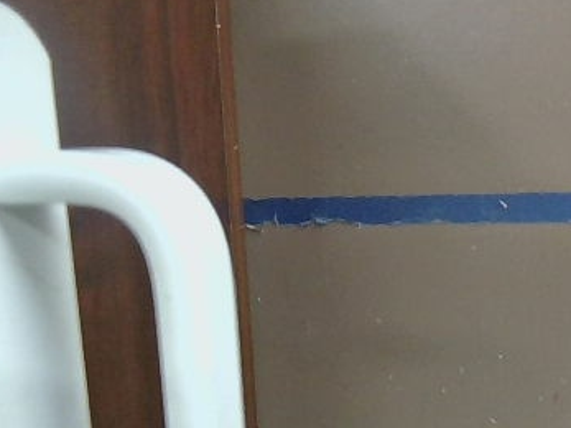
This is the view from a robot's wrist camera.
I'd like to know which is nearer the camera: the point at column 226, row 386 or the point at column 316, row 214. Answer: The point at column 226, row 386.
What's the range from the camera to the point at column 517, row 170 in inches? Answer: 9.6 inches.
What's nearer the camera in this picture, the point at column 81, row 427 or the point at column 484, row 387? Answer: The point at column 81, row 427.
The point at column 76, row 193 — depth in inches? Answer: 4.8 inches.
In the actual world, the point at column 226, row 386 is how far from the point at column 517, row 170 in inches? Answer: 6.1 inches.
